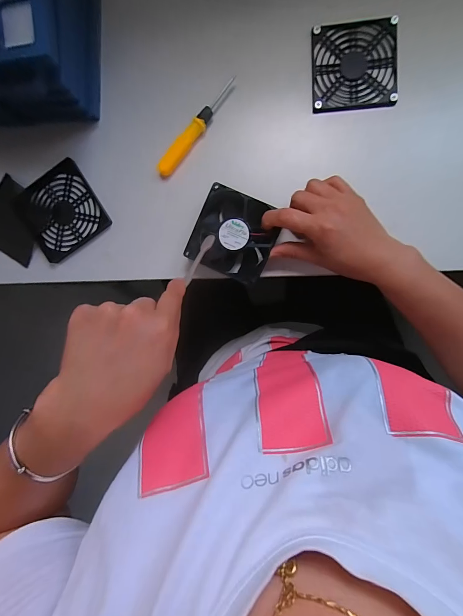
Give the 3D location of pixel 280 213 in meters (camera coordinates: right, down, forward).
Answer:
(0.050, -0.099, 0.317)

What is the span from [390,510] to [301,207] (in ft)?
0.885

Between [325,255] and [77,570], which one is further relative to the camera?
[325,255]

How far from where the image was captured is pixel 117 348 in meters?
0.212

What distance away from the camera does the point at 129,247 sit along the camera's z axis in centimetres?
39.4

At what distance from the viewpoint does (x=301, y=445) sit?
222 mm

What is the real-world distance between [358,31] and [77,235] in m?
0.405

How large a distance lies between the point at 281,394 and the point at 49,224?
1.187 feet

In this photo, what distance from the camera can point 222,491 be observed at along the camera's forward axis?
0.665 feet

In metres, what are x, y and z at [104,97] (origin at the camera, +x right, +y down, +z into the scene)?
(-0.160, -0.264, 0.383)

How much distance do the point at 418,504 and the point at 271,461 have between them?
0.293 feet

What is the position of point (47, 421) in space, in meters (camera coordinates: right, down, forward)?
(-0.129, 0.079, 0.213)

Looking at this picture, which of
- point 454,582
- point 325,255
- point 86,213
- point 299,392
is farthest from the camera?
point 86,213

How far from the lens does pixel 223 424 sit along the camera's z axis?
0.811 ft

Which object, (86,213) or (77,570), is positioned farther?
(86,213)

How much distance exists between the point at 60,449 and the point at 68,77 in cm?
35.9

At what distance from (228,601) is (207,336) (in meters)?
0.479

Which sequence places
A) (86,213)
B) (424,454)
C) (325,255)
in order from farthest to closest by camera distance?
(86,213) → (325,255) → (424,454)

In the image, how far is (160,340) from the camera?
23.2cm

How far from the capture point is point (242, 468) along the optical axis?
21.3 centimetres

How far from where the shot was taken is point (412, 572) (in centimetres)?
15.1

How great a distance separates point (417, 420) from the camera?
21.8 centimetres
